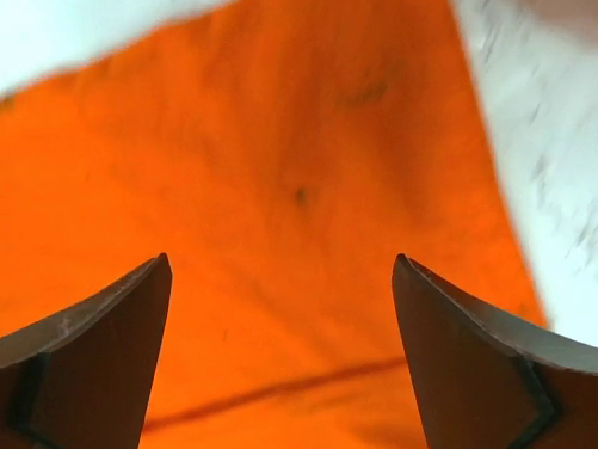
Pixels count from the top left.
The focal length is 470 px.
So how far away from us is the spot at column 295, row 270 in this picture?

Roughly 0.206 m from the viewpoint.

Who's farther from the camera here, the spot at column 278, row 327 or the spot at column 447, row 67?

I think the spot at column 278, row 327.

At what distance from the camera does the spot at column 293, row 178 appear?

0.193 m or so.

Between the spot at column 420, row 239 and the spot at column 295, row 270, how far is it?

I get 0.055 m.

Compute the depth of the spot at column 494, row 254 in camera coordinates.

About 0.193 m from the camera.

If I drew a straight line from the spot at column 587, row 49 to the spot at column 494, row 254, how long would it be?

roughly 0.083 m

